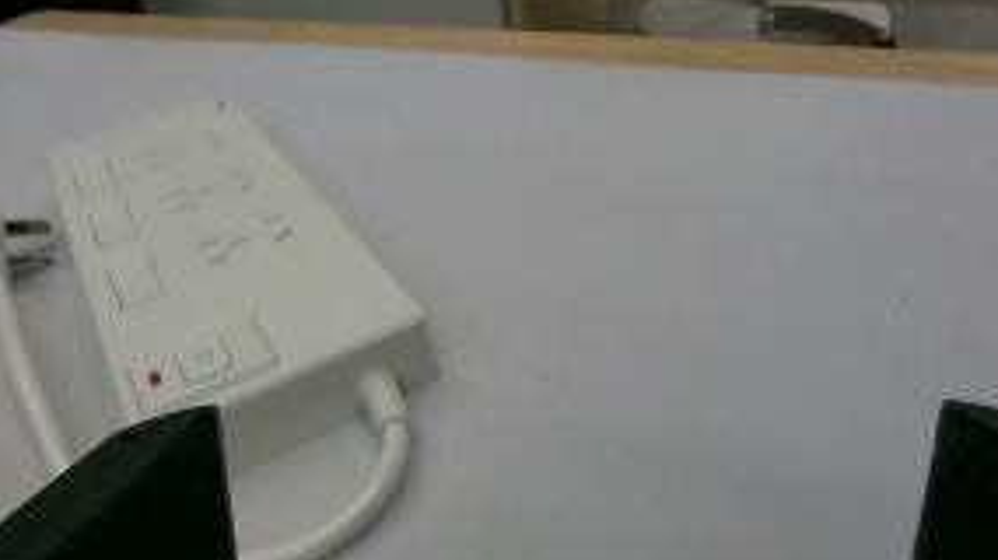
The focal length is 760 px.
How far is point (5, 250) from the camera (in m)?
0.281
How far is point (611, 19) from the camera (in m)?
1.908
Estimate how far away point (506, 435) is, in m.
0.215
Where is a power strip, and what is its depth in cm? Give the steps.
Location: (253, 309)
Opposite edges: (97, 322), (357, 241)
Span in pixels = √((357 - 97)² + (322 - 241)²) = 272 px
Actual span ≈ 8.4 cm
Distance from the camera = focal length × actual span / span in pixels = 760 × 8.4 / 272 = 23.5 cm
